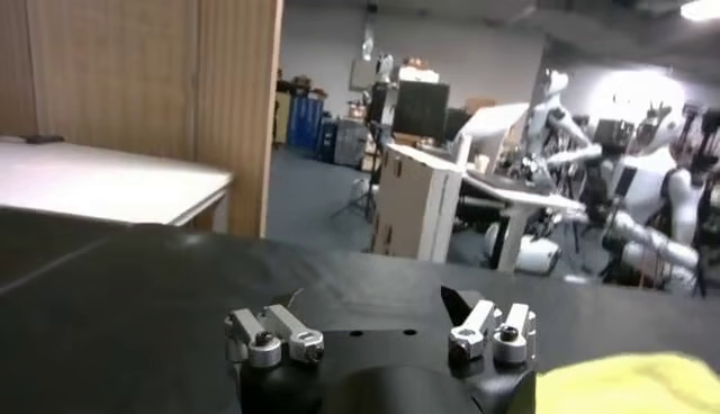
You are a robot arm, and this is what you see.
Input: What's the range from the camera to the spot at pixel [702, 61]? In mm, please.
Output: I'd say 5542 mm.
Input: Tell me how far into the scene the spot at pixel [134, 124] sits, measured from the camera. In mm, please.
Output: The spot at pixel [134, 124] sits about 1287 mm away.
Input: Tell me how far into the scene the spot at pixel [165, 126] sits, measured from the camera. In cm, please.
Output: Around 131 cm.
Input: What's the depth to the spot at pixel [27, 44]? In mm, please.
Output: Approximately 1208 mm.
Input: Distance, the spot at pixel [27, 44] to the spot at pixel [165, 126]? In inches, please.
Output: Around 19 in.
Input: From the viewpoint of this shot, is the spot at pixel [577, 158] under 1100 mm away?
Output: no
